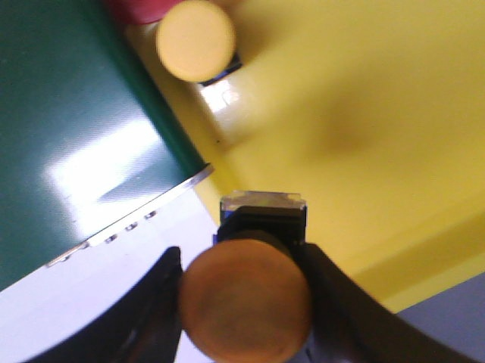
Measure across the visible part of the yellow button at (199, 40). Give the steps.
True size ≈ 4.0 cm
Opposite edges: (156, 40), (235, 40)
Apparent size = 235 − 156 = 79 px
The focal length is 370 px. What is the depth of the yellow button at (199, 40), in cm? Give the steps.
Distance = focal length × true size ÷ apparent size = 370 × 4.0 ÷ 79 = 18.7 cm
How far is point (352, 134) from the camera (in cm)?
27.0
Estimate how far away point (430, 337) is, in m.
0.068
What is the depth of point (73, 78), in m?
0.199
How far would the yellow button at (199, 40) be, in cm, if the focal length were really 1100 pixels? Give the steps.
Distance = focal length × true size ÷ apparent size = 1100 × 4.0 ÷ 79 = 55.7 cm
